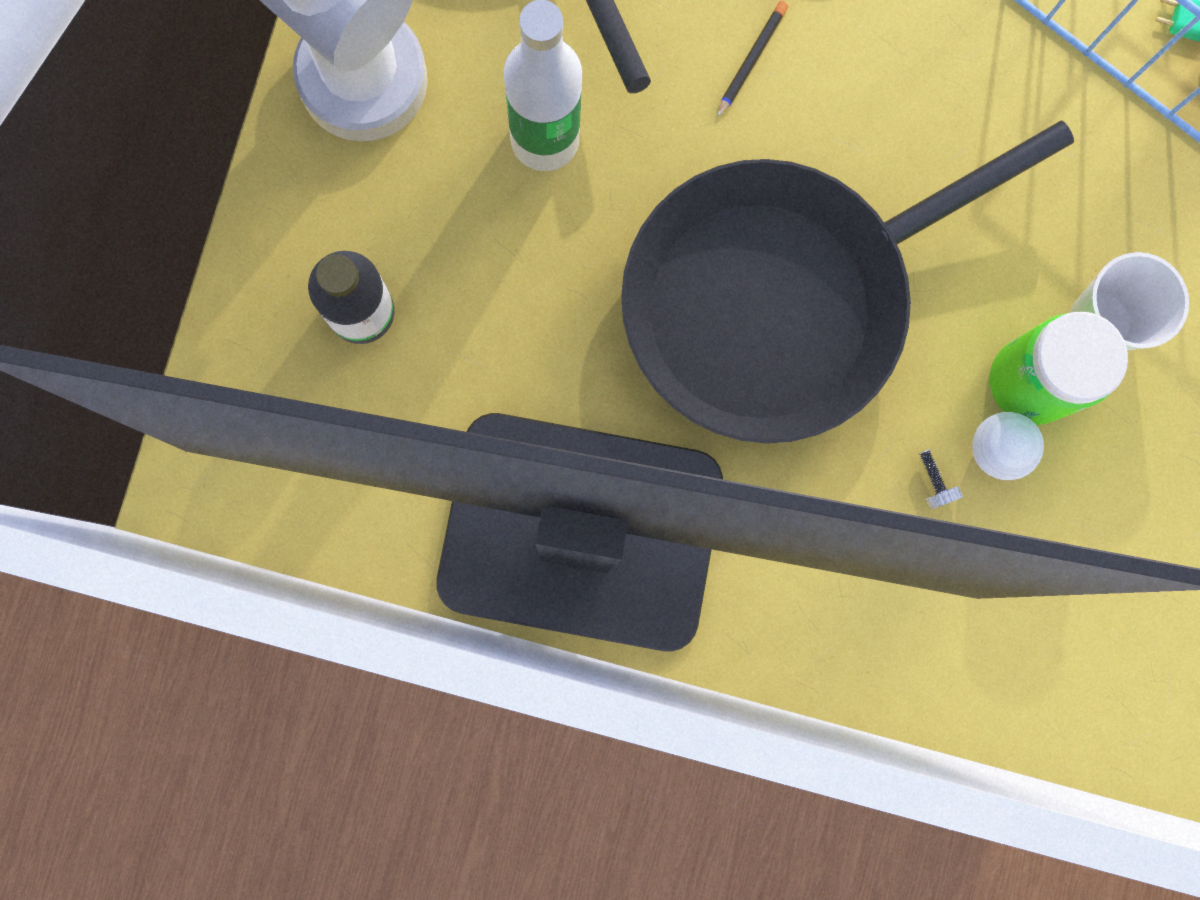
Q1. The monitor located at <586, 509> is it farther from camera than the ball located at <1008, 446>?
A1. No.

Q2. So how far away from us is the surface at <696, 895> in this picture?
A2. 182.6 centimeters.

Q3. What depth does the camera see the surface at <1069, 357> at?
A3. 103.1 centimeters.

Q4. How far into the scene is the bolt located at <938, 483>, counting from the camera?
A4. 111.4 centimeters.

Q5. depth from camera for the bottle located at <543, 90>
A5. 99.9 centimeters.

